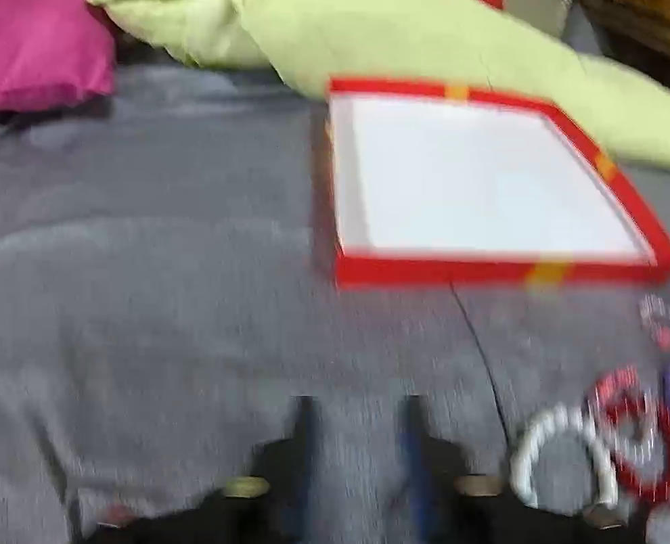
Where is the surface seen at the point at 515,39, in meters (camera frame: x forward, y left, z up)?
(0.401, -0.206, 0.278)

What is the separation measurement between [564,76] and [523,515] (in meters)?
0.510

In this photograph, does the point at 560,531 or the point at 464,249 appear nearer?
the point at 560,531

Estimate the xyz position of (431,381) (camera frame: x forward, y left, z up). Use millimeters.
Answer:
(194, -47, -53)

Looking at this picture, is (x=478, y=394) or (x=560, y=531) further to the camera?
(x=478, y=394)

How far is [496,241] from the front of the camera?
0.901 feet

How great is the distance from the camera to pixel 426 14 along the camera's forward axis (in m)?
0.375

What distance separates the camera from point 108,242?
0.817ft

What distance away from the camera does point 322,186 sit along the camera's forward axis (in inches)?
12.30

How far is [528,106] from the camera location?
0.421m

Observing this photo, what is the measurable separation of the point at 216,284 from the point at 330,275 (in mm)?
67

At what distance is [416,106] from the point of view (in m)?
0.419

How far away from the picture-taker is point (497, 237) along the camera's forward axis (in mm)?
277

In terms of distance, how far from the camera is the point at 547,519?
0.063 meters

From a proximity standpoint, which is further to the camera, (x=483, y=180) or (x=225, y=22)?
(x=225, y=22)

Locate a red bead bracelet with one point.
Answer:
(651,461)

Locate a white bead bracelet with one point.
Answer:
(560, 447)

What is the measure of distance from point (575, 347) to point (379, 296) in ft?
0.400

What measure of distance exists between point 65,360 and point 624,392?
0.309 m
